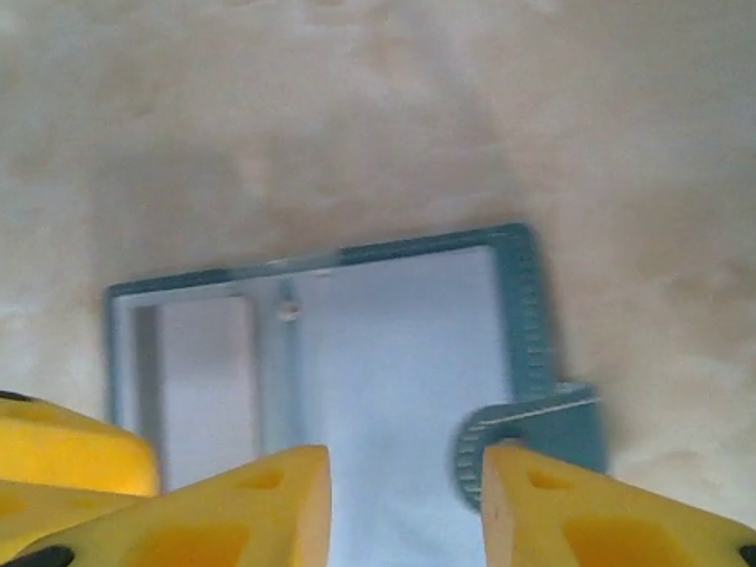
Query: How far away from the fingertips is the holder at (356, 393)? Tell me briefly.
Result: From the end effector fingertips to the holder at (356, 393) it is 90mm.
